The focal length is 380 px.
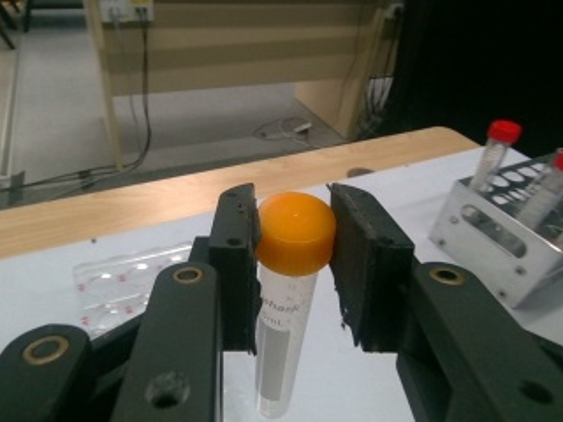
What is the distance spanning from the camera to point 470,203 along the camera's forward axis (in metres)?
0.362

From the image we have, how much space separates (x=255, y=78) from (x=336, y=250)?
1.601 m

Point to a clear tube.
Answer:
(284, 343)

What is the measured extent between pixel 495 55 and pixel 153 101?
171.8 centimetres

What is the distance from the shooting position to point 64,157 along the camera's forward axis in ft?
5.324

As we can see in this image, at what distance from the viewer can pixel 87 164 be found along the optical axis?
1596 millimetres

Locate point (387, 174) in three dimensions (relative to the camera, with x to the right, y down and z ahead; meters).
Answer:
(0.136, -0.046, 0.501)

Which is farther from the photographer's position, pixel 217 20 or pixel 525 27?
pixel 217 20

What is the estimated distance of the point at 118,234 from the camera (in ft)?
1.172

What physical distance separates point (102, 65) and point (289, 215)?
1458 millimetres

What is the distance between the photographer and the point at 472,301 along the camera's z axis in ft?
0.224

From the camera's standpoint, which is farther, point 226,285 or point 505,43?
point 505,43

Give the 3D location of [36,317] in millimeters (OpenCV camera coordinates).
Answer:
(-188, 82, 278)

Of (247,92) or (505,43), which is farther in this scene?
(247,92)

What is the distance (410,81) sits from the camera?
1433 mm

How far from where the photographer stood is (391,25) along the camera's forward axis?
1.700m

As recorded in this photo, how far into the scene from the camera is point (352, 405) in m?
0.262

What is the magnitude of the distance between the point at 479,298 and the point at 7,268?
36.1 centimetres
